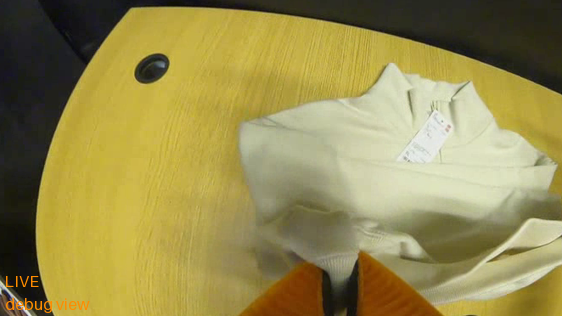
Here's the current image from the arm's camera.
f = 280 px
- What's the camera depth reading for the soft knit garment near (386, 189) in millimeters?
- The soft knit garment near (386, 189) appears at a camera distance of 273 mm.
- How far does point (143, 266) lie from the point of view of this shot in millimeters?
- Point (143, 266) lies at roughly 293 mm from the camera.
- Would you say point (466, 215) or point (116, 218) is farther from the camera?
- Between point (466, 215) and point (116, 218), the one lying at greater depth is point (116, 218).
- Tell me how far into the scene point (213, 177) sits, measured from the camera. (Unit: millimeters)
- Seen from the camera, point (213, 177) lies at a depth of 314 mm.
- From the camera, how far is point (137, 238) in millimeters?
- Point (137, 238) lies at roughly 304 mm from the camera.
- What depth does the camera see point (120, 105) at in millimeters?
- As far as I can tell, point (120, 105) is 351 mm from the camera.
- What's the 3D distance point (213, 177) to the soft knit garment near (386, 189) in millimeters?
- The real-world distance between point (213, 177) and the soft knit garment near (386, 189) is approximately 197 mm.
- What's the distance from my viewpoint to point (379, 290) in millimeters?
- Point (379, 290) lies at roughly 93 mm from the camera.
